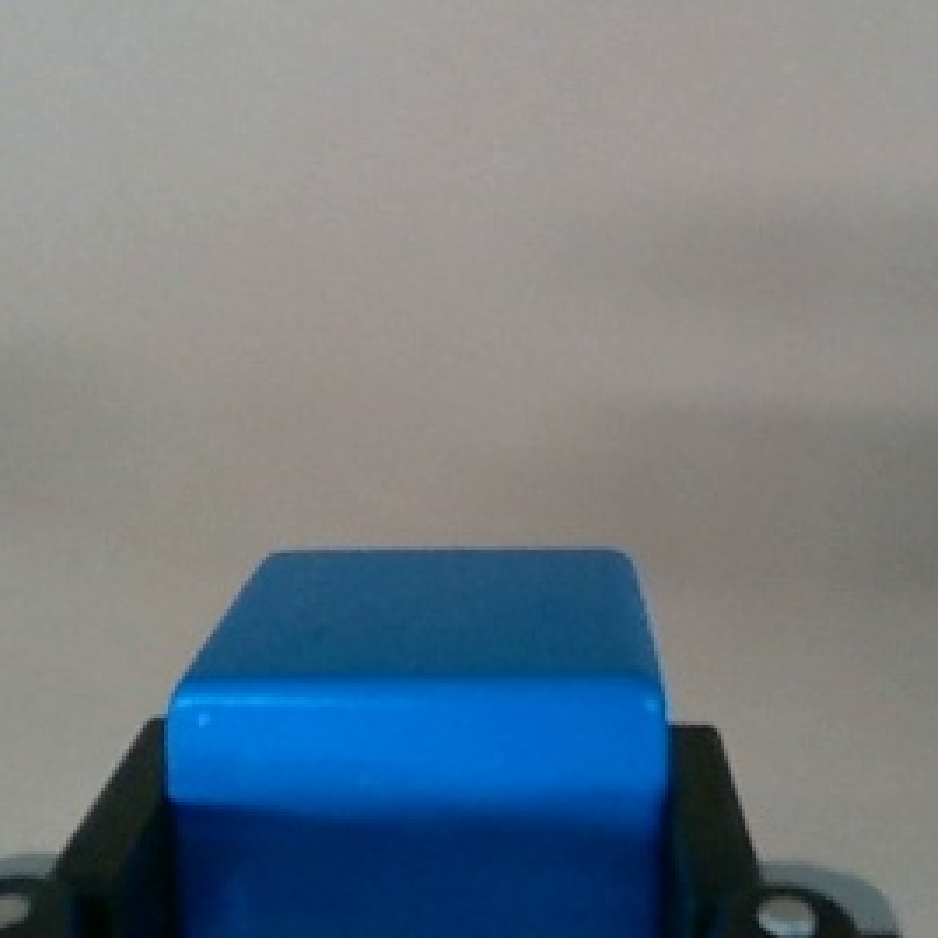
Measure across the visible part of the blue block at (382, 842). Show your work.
Real span ≈ 4.8 cm
Endpoints: (175, 848), (665, 836)
Span in pixels = √((665 - 175)² + (848 - 836)²) = 490 px
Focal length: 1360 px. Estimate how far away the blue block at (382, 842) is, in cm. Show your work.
Distance = focal length · real span / span in pixels = 1360 · 4.8 / 490 = 13.3 cm
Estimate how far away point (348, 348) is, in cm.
41.6
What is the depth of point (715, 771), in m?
0.143
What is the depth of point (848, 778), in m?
0.445
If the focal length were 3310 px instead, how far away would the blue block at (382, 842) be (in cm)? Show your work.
Distance = focal length · real span / span in pixels = 3310 · 4.8 / 490 = 32.4 cm
